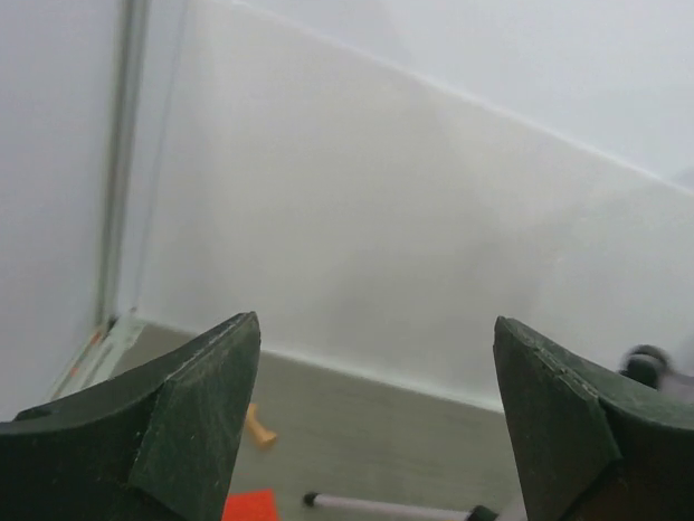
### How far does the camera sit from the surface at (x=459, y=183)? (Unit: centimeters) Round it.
Looks like 81 centimeters.

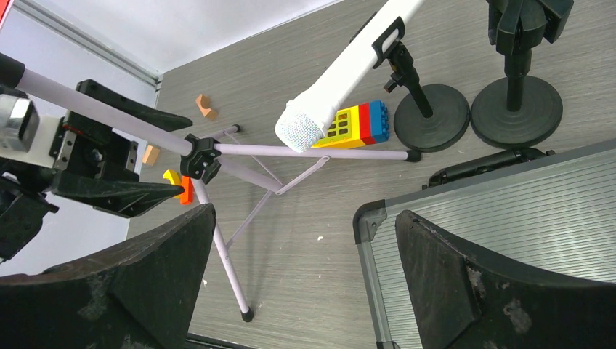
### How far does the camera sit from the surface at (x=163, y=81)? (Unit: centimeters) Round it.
Looks like 97 centimeters.

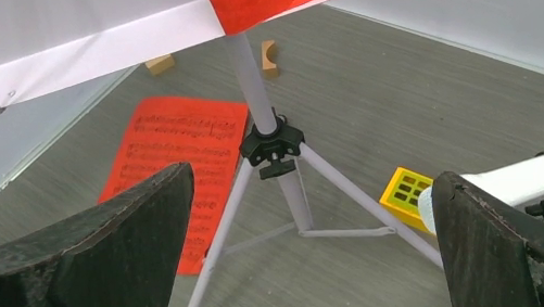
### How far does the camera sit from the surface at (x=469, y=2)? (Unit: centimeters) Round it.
Looks like 75 centimeters.

